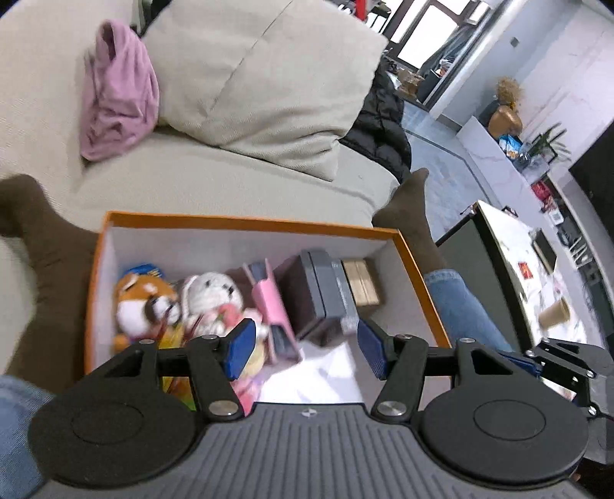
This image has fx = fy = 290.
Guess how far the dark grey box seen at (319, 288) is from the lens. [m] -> about 0.273m
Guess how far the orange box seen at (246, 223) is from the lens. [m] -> about 0.233m
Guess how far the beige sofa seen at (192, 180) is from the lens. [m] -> about 0.363m
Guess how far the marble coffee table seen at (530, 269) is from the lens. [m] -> about 0.691m
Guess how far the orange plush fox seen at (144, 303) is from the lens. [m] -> about 0.207m
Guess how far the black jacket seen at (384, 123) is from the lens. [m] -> about 0.581m
